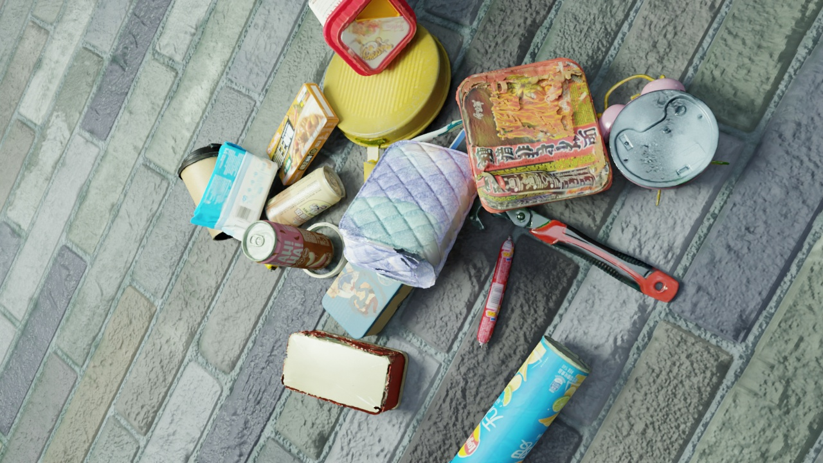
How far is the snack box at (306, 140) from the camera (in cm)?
90.4
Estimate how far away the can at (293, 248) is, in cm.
82.9
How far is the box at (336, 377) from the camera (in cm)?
82.9
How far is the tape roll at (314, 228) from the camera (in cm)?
90.3
